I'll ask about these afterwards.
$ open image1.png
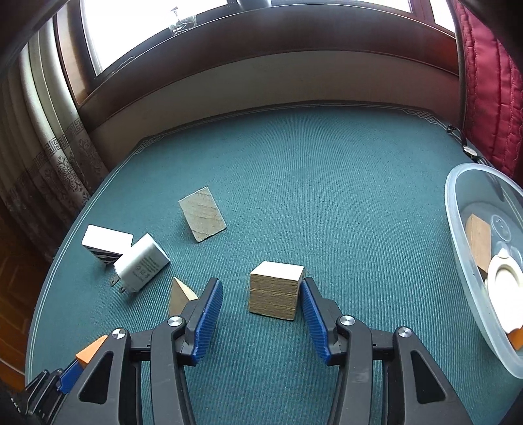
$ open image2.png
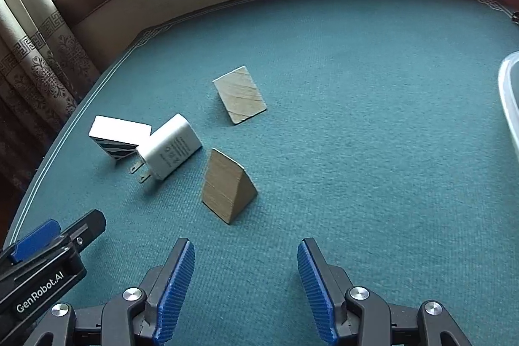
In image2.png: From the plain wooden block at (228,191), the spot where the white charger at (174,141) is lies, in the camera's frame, 1.7 inches to the left, 1.3 inches up and 1.2 inches forward.
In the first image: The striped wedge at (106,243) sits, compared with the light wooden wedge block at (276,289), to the left in the photo.
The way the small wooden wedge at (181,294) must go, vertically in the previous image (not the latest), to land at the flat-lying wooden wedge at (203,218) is up.
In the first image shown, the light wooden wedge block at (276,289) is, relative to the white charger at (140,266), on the right.
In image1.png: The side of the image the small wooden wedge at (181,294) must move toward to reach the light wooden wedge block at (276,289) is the right.
